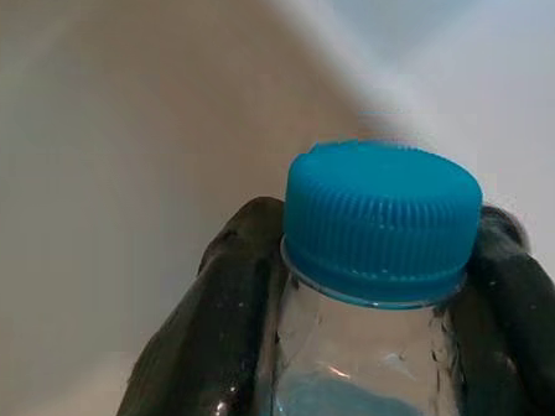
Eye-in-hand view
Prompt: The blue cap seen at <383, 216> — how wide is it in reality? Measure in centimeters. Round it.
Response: about 3 cm

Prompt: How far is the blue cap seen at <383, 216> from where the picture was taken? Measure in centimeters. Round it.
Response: about 6 cm

